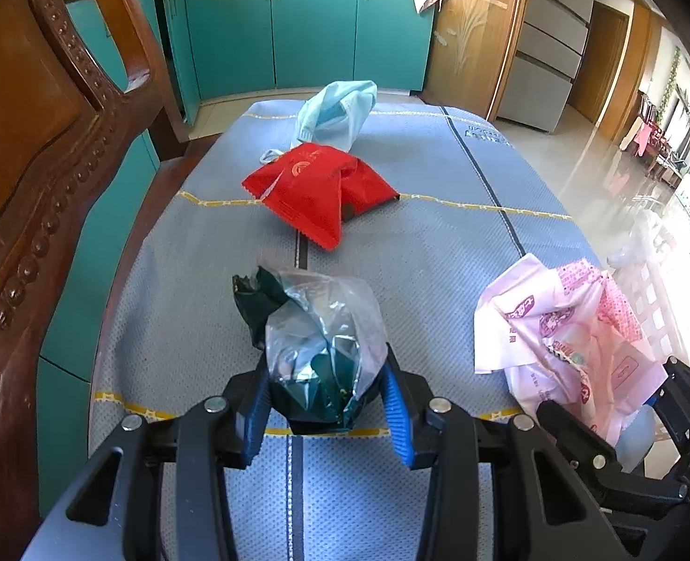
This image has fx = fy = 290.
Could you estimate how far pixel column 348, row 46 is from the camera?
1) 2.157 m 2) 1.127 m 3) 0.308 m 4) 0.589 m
2)
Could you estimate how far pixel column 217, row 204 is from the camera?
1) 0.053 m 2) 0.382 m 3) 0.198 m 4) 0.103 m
3)
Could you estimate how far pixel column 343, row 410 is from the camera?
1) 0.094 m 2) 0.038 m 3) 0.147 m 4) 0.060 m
1)
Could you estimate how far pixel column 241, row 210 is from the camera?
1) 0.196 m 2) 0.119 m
1)
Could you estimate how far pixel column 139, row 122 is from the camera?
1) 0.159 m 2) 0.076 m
1)
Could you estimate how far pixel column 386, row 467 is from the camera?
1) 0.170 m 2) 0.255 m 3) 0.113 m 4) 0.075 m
3)
